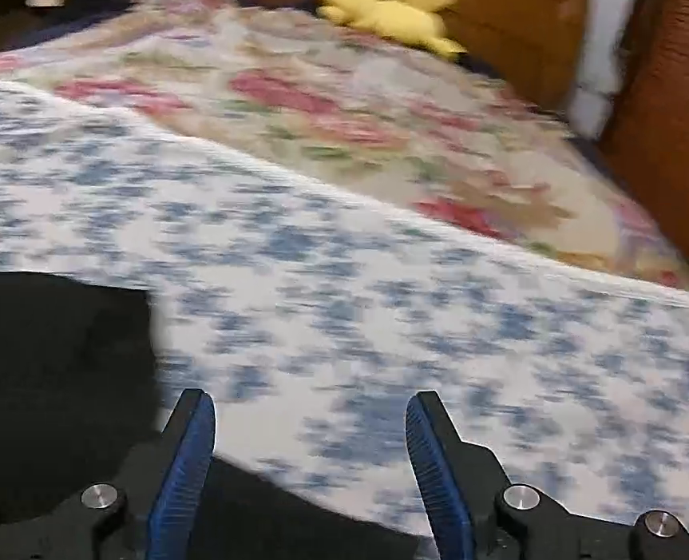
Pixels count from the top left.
Which sits further from the lens, the point at x=625, y=504 or the point at x=450, y=44?
point at x=450, y=44
Of the point at x=556, y=556 and the point at x=539, y=62, which one is farther from the camera?
point at x=539, y=62
What's the depth of the point at x=507, y=15 in this frame? Measure in feet. Just the number.
5.2
